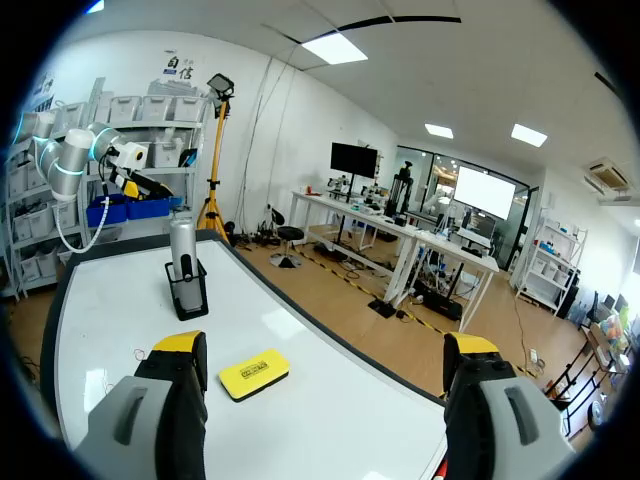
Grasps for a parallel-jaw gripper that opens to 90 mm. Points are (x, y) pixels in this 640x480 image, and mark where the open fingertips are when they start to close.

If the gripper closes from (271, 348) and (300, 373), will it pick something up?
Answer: No

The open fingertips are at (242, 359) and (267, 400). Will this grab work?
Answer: Yes

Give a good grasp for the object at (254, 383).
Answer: [[239, 361], [271, 397]]

